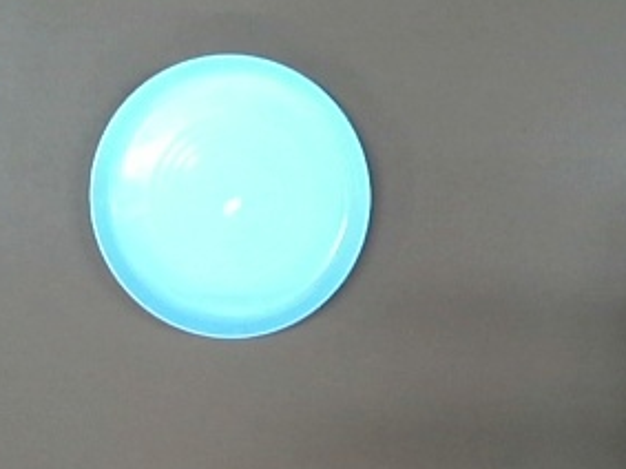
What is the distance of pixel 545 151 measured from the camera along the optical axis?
0.61 meters

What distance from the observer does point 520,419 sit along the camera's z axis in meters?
0.61

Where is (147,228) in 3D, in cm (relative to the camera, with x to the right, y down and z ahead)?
(-11.3, -0.3, 58.7)

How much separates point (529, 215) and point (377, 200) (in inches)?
4.24

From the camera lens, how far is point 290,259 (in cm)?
59.2

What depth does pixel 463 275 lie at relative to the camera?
606mm

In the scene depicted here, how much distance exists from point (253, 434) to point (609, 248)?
0.933 ft

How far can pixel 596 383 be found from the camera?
24.09 inches

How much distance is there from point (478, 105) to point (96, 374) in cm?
32.5

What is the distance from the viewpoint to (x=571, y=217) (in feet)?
2.00

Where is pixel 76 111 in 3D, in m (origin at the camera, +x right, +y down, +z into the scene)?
(-0.160, -0.082, 0.591)

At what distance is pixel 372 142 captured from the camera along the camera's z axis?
60.0 centimetres

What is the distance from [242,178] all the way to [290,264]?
67mm

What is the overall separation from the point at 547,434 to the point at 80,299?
34.7cm

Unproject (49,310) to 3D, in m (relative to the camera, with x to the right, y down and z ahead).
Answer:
(-0.184, 0.054, 0.593)

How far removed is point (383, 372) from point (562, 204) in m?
0.17

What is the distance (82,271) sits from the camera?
1.947 ft

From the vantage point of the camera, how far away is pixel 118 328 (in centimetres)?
59.6
